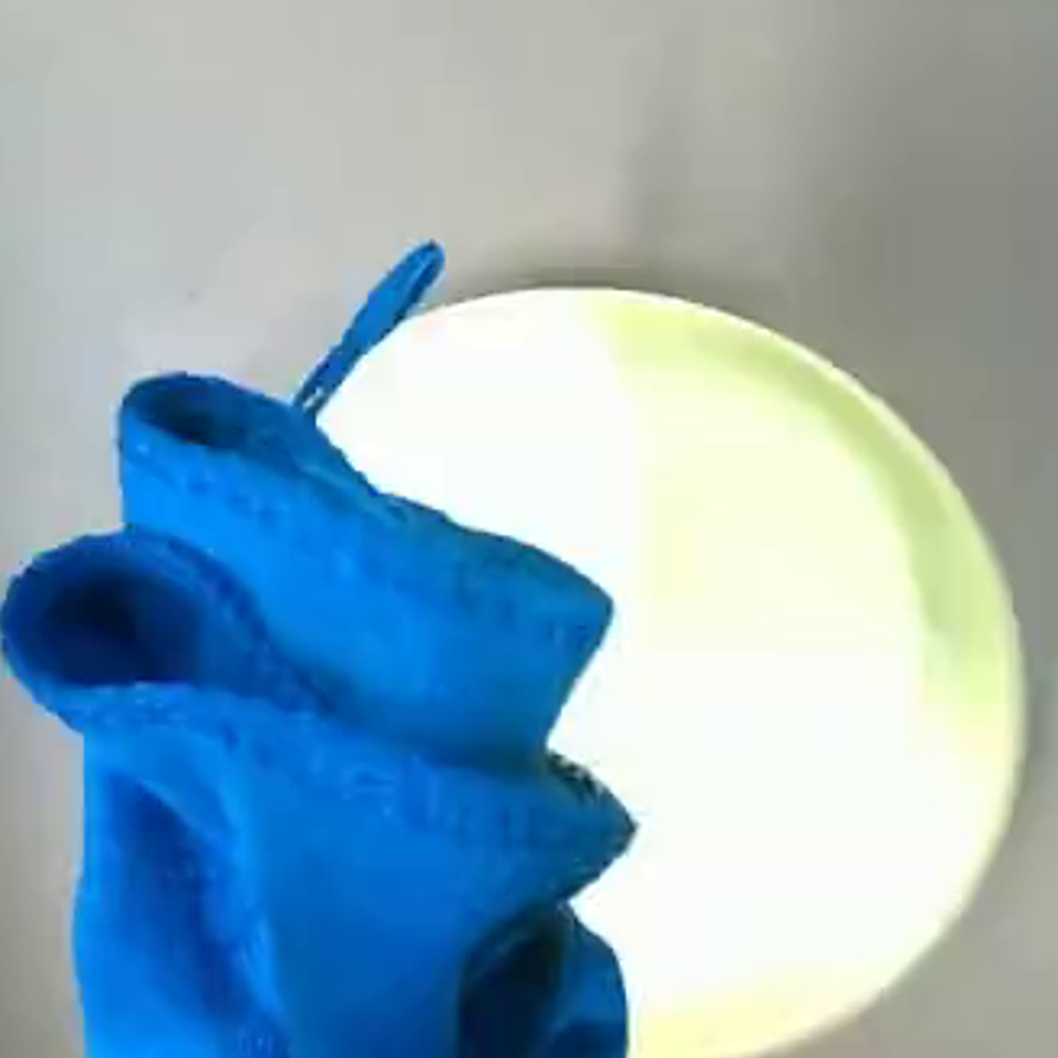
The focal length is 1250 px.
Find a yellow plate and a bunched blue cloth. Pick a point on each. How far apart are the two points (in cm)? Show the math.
Yellow plate: at (801, 717), depth ≈ 27.2 cm
Bunched blue cloth: at (333, 814), depth ≈ 11.8 cm
Gap in the image plane ≈ 8.8 cm
Depth gap = 27.2 − 11.8 = 15.4 cm
Straight-line distance = √(gap in the image plane² + depth gap²) = √(8.8² + 15.4²) = 17.7 cm
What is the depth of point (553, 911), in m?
0.13
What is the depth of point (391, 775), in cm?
11.6
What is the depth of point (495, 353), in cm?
25.6
